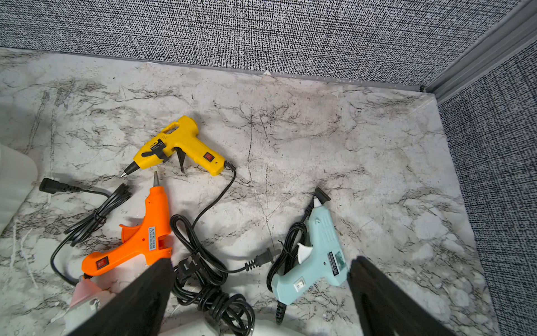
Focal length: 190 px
left/right distance from the fingertips to the orange glue gun at (x=150, y=232)
a) left by 158 mm
b) right by 158 mm
a) left by 158 mm
Is the orange glue gun at (x=150, y=232) still farther away than 70 mm along the line the tool tip is pointing?
a) Yes
b) No
a) Yes
